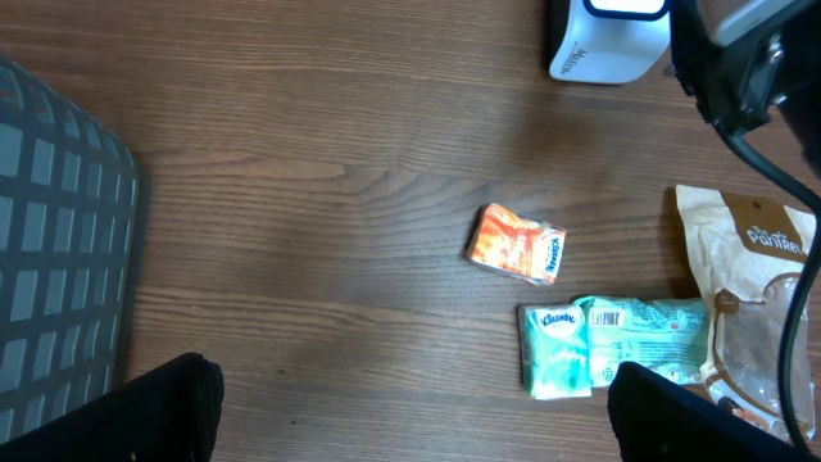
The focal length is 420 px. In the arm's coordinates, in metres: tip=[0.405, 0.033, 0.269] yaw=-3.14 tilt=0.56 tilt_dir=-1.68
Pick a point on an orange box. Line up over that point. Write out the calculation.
Orange box: pixel (517, 244)
Going straight down, the gripper lands at: (389, 302)
Offset right in the picture ≈ 0.106 m
Offset up in the picture ≈ 0.050 m
Picture right, in the arm's axes = (cos(yaw), sin(yaw)) = (cos(-3.14), sin(-3.14)) = (-1.000, -0.002)
Picture up, in the arm's axes = (-sin(yaw), cos(yaw)) = (0.002, -1.000)
Move = offset right * picture right + offset up * picture up = 0.106 * (-1.000, -0.002) + 0.050 * (0.002, -1.000) = (-0.106, -0.050) m
New position = tip + move = (0.405, 0.033) + (-0.106, -0.050) = (0.299, -0.017) m
Length of the move = sqrt((-0.106)^2 + (-0.050)^2) = 0.117 m
Lined up already (within 0.02 m)? 0.117 >= 0.02, so no
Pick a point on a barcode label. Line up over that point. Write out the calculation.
Barcode label: pixel (603, 318)
Going straight down, the gripper lands at: (389, 302)
Offset right in the picture ≈ 0.183 m
Offset up in the picture ≈ -0.012 m
Picture right, in the arm's axes = (cos(yaw), sin(yaw)) = (cos(-3.14), sin(-3.14)) = (-1.000, -0.002)
Picture up, in the arm's axes = (-sin(yaw), cos(yaw)) = (0.002, -1.000)
Move = offset right * picture right + offset up * picture up = 0.183 * (-1.000, -0.002) + (-0.012) * (0.002, -1.000) = (-0.183, 0.012) m
New position = tip + move = (0.405, 0.033) + (-0.183, 0.012) = (0.222, 0.045) m
Length of the move = sqrt((-0.183)^2 + 0.012^2) = 0.183 m
Lined up already (within 0.02 m)? 0.183 >= 0.02, so no
